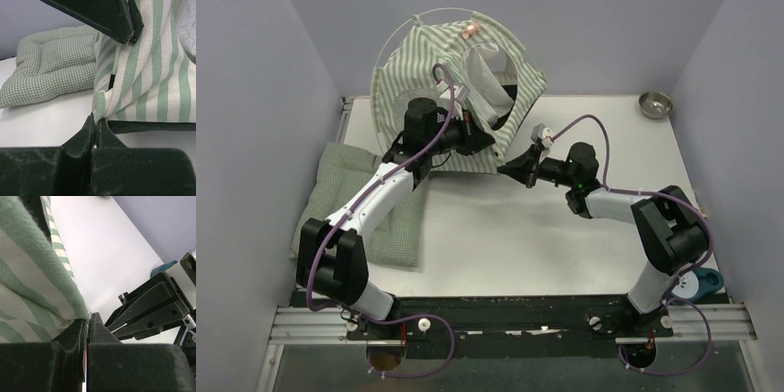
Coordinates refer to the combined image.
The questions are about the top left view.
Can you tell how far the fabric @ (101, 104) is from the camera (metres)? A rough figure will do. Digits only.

0.13

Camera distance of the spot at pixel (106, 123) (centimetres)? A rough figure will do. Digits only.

13

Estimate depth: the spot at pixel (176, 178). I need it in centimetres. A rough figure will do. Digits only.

3

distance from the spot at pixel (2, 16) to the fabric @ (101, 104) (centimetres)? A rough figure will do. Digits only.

62

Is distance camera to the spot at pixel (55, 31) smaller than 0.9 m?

Yep

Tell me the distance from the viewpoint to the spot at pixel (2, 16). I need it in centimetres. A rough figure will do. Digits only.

56

